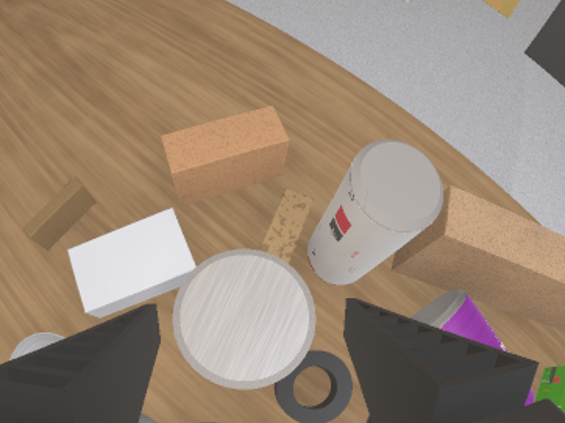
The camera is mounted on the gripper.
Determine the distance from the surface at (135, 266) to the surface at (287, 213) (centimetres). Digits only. 11.9
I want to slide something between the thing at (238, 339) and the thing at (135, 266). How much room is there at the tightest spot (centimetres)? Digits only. 2.1
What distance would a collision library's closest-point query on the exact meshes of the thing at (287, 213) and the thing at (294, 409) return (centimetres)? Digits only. 5.6
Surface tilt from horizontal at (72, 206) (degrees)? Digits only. 89
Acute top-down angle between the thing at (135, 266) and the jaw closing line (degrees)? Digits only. 23
